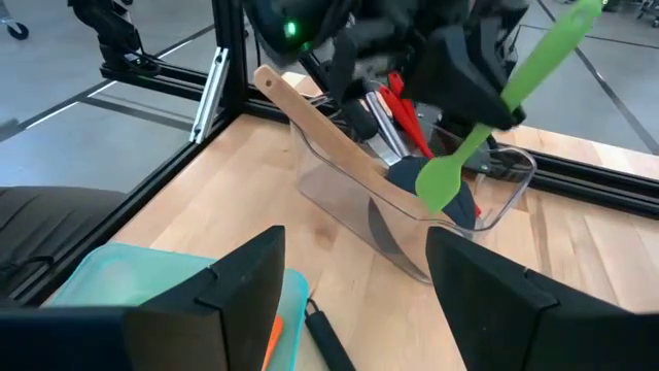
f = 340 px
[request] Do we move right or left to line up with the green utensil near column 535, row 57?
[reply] right
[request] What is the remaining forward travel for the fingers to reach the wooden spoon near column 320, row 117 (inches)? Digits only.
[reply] 10.7
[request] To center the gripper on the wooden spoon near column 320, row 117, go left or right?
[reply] left
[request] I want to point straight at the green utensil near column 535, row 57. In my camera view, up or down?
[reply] up
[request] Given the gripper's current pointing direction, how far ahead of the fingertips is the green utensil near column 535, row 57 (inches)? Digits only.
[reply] 4.5
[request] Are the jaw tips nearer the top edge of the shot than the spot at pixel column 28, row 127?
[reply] no
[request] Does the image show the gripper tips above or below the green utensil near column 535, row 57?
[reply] below
